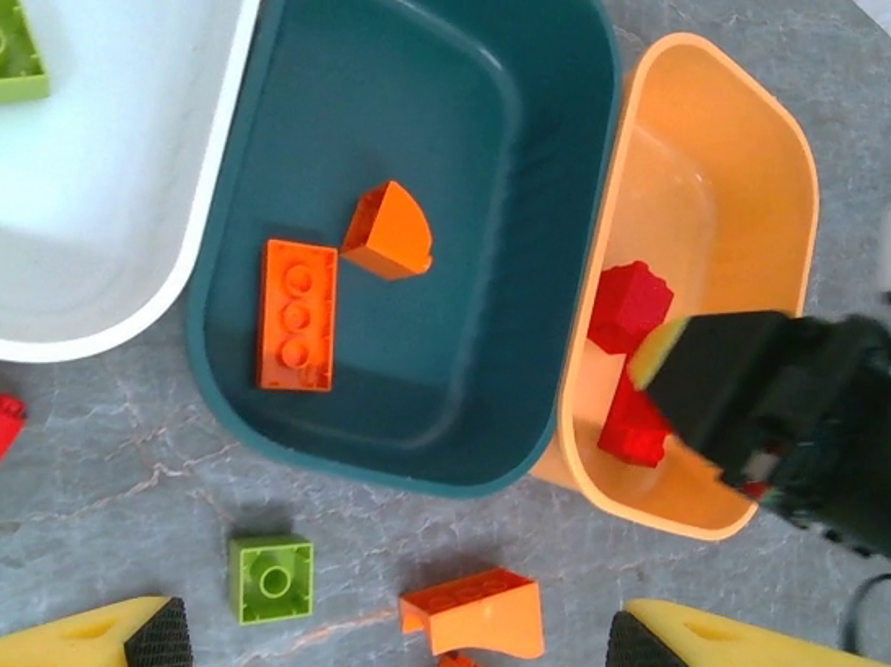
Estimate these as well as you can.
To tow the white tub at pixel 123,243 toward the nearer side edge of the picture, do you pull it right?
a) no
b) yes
a)
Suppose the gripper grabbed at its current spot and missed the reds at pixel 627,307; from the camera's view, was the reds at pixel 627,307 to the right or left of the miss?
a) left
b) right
b)
